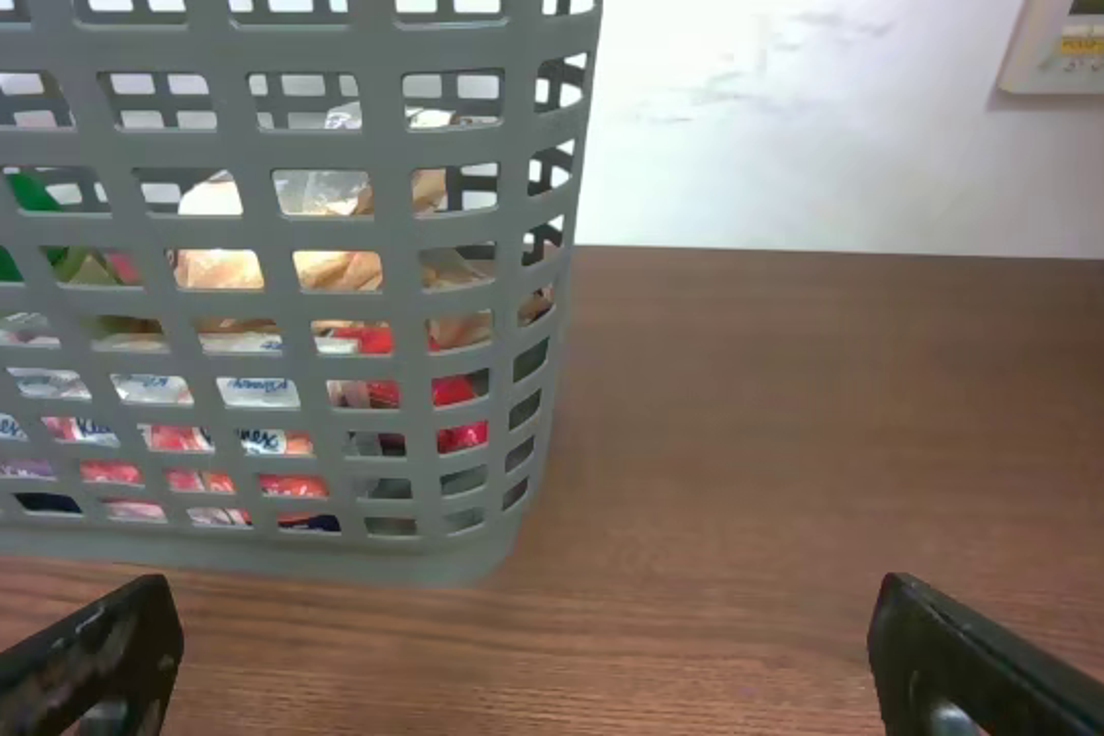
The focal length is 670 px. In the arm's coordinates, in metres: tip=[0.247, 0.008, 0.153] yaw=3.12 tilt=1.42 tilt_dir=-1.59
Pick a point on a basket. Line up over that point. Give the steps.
Basket: pixel (109, 103)
Spot straight below the gripper: below the image
Offset right in the image ≈ -0.102 m
Offset up in the image ≈ 0.106 m
Image right, in the arm's axes = (cos(yaw), sin(yaw)) = (cos(3.12), sin(3.12)) = (-1.000, 0.022)
Image up, in the arm's axes = (-sin(yaw), cos(yaw)) = (-0.022, -1.000)
Move = offset right * image right + offset up * image up = -0.102 * (-1.000, 0.022) + 0.106 * (-0.022, -1.000) = (0.100, -0.108) m
New position = tip + move = (0.247, 0.008) + (0.100, -0.108) = (0.347, -0.100) m
Length of the move = sqrt(0.100^2 + (-0.108)^2) = 0.147 m
Lined up to begin with (within 0.02 m)? 0.147 >= 0.02, so no
